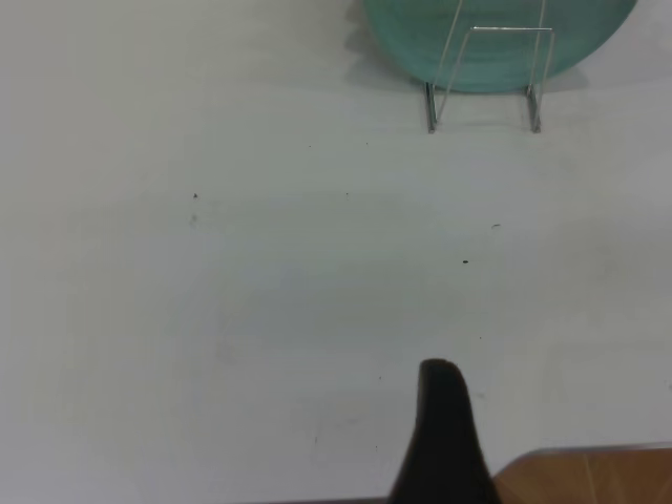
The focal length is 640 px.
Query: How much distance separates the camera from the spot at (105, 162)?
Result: about 518mm
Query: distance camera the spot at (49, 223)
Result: about 493mm
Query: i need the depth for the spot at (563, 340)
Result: about 442mm
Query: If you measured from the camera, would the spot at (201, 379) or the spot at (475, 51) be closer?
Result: the spot at (201, 379)
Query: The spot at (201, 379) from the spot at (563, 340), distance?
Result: about 247mm
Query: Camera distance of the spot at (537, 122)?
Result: about 525mm
